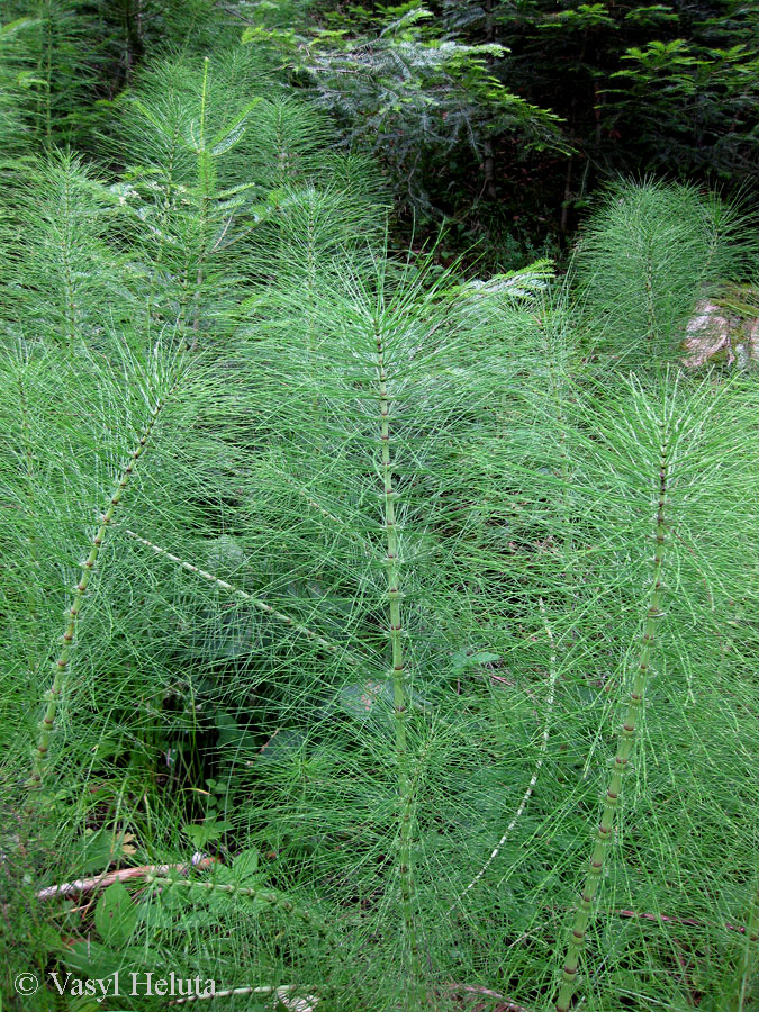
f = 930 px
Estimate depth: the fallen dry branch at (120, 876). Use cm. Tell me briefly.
Around 112.2 cm.
